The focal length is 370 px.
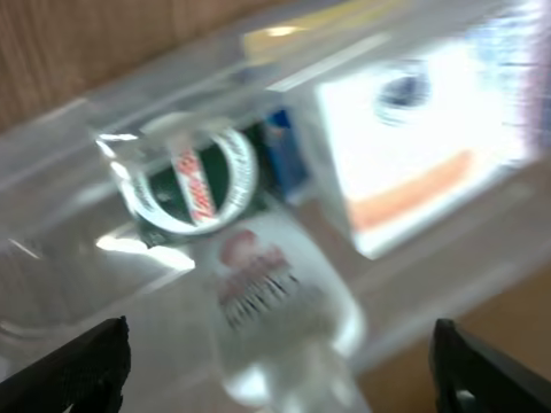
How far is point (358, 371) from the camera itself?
37.7 cm

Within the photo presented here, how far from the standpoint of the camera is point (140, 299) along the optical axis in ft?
0.741

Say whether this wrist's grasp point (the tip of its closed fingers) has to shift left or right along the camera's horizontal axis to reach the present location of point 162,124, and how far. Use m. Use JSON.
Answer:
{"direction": "left", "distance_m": 0.046}

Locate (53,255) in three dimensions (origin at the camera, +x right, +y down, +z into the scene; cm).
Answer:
(-11.3, 2.5, 19.0)

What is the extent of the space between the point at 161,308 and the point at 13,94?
0.143m

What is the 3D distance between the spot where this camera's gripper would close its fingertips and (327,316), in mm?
57

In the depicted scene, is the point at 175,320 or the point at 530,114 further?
the point at 175,320

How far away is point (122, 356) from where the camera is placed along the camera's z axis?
9.3 centimetres

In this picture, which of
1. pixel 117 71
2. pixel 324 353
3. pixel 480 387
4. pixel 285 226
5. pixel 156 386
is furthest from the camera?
pixel 156 386

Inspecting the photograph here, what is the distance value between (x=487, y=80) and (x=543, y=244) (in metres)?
0.338

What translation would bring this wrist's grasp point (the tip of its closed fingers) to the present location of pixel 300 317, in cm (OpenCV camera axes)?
(0.9, 1.0, 5.2)

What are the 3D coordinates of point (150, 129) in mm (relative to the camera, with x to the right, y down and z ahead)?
(-50, -31, 150)

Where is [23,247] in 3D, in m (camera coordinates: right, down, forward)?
(-0.123, 0.020, 0.182)

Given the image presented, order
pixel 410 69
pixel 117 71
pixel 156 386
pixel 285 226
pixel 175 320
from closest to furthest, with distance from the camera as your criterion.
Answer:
pixel 410 69 < pixel 117 71 < pixel 285 226 < pixel 175 320 < pixel 156 386

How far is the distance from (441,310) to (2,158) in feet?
1.234

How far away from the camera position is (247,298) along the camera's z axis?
0.159 m

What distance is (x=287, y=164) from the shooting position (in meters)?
0.171

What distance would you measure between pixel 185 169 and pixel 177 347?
0.507 feet

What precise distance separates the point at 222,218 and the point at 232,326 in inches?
1.96

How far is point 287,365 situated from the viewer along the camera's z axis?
136mm

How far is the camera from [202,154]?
159mm

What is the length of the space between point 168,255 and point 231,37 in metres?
0.122

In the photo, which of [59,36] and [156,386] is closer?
[59,36]

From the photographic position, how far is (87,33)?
146 mm

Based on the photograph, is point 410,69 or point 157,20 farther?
point 157,20

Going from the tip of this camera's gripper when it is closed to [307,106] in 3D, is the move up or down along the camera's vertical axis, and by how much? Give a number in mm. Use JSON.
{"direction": "up", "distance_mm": 67}

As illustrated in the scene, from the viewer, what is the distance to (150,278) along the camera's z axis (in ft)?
0.723
